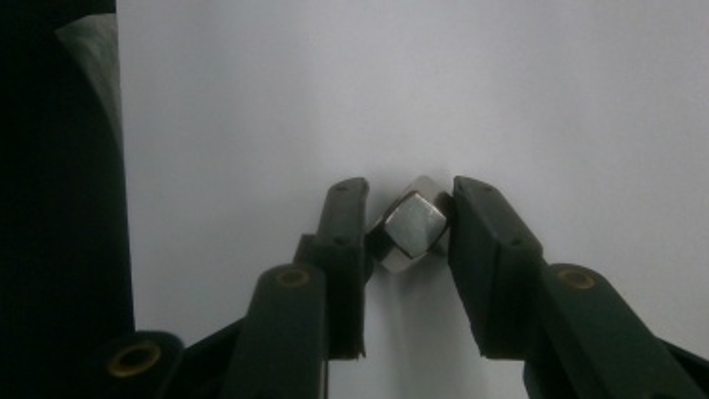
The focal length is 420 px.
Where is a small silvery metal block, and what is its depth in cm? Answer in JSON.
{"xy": [408, 228], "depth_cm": 7.9}
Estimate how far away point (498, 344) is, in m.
0.073
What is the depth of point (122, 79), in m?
0.116
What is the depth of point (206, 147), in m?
0.113
